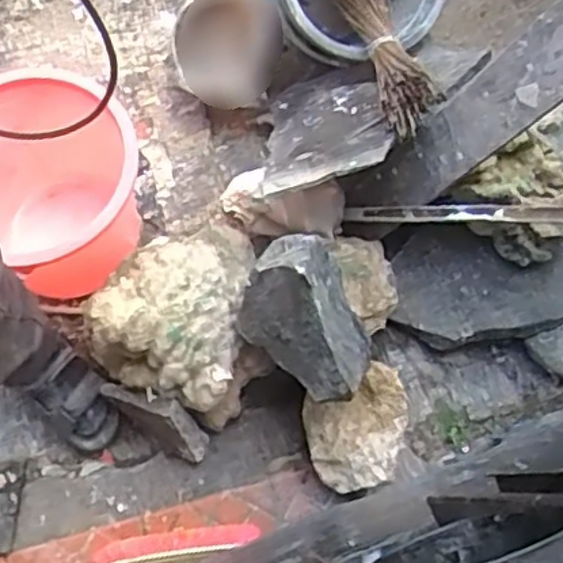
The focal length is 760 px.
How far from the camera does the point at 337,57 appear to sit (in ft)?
4.155

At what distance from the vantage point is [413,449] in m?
1.198

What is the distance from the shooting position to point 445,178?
109.6 centimetres

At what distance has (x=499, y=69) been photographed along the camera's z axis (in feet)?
3.224

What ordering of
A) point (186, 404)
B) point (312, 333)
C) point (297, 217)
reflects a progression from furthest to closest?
point (297, 217) > point (186, 404) > point (312, 333)

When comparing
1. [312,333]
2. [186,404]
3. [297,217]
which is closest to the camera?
[312,333]

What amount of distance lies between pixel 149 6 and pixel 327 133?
21.27 inches

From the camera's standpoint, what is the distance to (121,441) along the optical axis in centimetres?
117.8

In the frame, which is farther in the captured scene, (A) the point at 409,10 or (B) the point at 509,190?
(A) the point at 409,10

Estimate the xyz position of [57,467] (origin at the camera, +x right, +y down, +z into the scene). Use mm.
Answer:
(-338, 279, 1164)

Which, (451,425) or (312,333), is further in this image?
(451,425)

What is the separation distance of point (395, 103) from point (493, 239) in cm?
30.1

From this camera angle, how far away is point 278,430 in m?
1.202

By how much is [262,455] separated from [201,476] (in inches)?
3.86

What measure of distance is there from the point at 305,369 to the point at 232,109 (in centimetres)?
62.1

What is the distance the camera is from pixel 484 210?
3.490 ft

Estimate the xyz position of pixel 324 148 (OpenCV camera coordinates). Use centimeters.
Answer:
(6.5, -20.0, 114.1)

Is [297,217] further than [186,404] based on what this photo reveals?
Yes

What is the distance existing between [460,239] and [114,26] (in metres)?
0.774

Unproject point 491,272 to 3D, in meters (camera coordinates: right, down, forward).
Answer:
(0.340, -0.017, 1.260)

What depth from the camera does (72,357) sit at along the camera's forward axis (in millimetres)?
1174

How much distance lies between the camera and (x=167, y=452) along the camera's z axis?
116.0 centimetres

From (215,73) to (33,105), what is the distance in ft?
1.396
